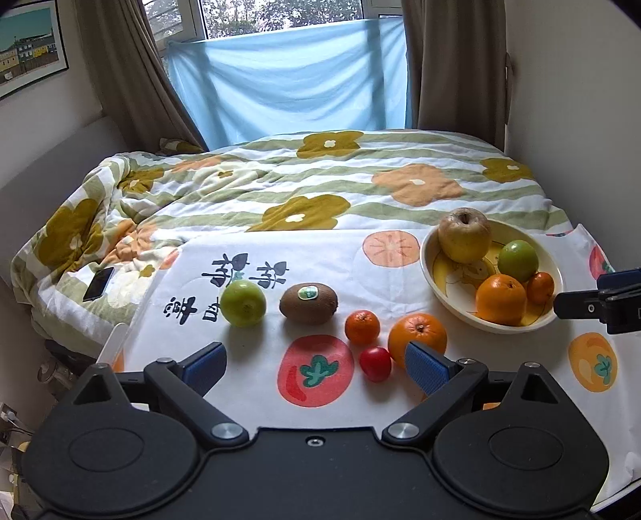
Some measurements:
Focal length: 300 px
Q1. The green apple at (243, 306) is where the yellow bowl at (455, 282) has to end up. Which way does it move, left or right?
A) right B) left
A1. B

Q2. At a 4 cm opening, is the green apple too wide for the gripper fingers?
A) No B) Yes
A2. B

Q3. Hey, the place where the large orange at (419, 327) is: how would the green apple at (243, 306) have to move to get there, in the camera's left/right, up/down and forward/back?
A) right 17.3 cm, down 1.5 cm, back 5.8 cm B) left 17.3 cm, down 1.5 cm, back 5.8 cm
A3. A

